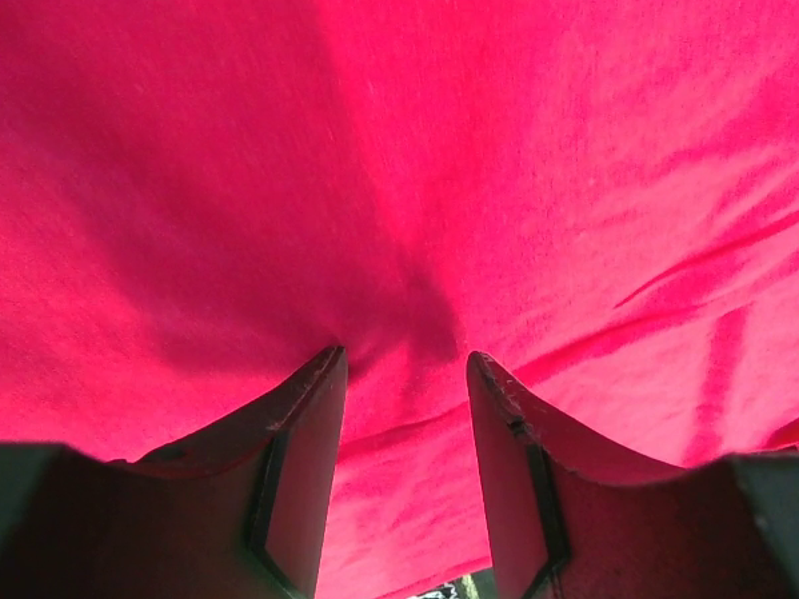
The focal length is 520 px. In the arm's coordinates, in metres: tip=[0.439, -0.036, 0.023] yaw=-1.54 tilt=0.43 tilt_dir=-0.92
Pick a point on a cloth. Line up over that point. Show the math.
Cloth: pixel (564, 175)
Going straight down, the gripper lands at: (393, 339)
Offset right in the image ≈ 0.048 m
Offset up in the image ≈ 0.047 m
Image right, in the arm's axes = (cos(yaw), sin(yaw)) = (cos(-1.54), sin(-1.54)) = (0.031, -1.000)
Image up, in the arm's axes = (-sin(yaw), cos(yaw)) = (1.000, 0.031)
Move = offset right · image right + offset up · image up = 0.048 · (0.031, -1.000) + 0.047 · (1.000, 0.031) = (0.048, -0.047) m
New position = tip + move = (0.439, -0.036) + (0.048, -0.047) = (0.487, -0.083) m
Length of the move = √(0.048² + (-0.047)²) = 0.067 m
Already lined up (within 0.02 m)? 0.067 ≥ 0.02, so no
